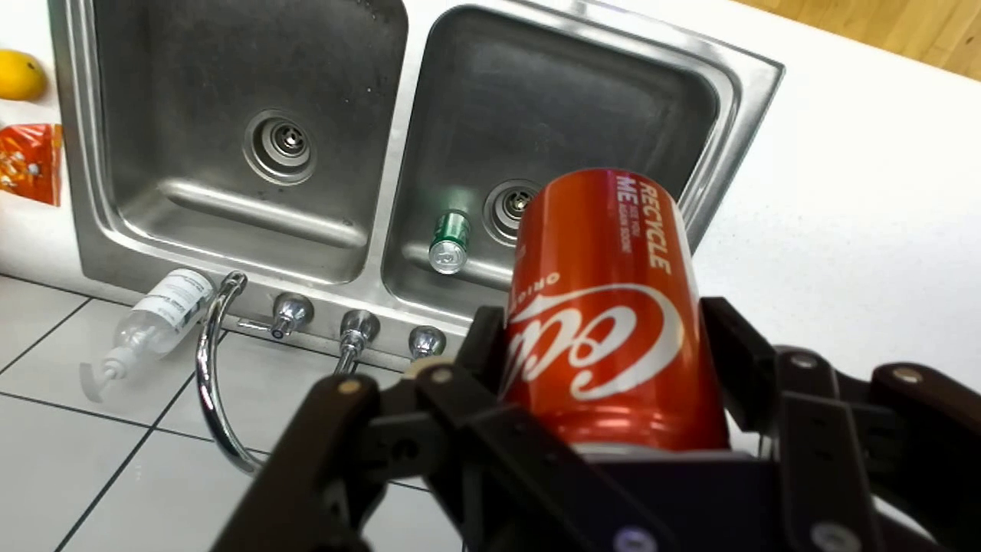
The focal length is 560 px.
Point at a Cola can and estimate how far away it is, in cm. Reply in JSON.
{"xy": [608, 369], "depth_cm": 12.6}
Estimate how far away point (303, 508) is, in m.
0.084
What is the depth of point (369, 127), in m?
0.827
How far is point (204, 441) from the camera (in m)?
0.702
